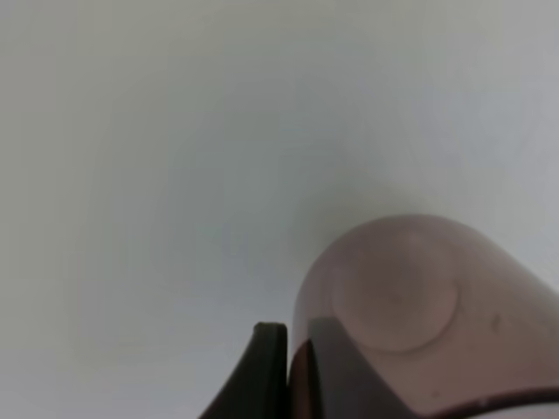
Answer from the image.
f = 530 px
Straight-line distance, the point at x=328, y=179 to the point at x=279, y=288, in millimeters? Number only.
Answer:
44
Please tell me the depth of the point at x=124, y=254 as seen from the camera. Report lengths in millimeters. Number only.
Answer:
196
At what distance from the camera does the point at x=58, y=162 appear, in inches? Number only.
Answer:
7.5
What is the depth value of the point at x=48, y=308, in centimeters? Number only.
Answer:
20.2
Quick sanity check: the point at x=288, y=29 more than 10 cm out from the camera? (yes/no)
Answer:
Yes.
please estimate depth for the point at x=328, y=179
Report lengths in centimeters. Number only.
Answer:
18.5
